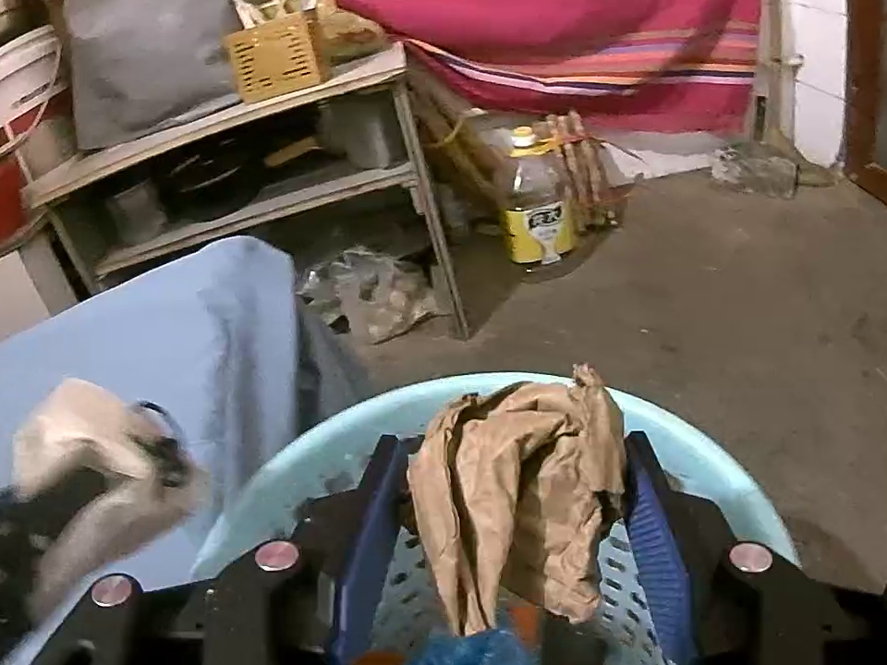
Tell me the width of the brown paper in the real world.
Answer:
42mm
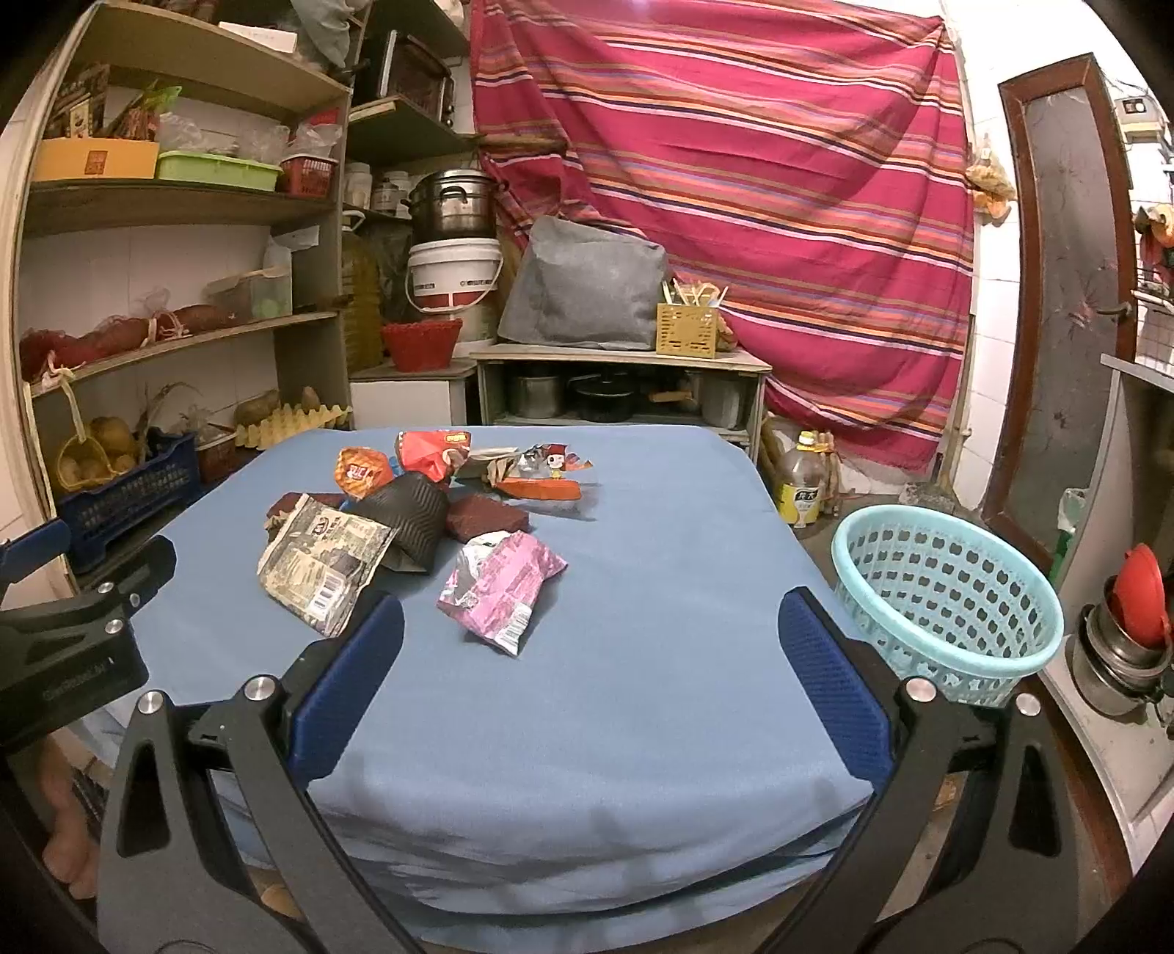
Tell me the width of the pink foil wrapper in the real world.
Answer:
59mm
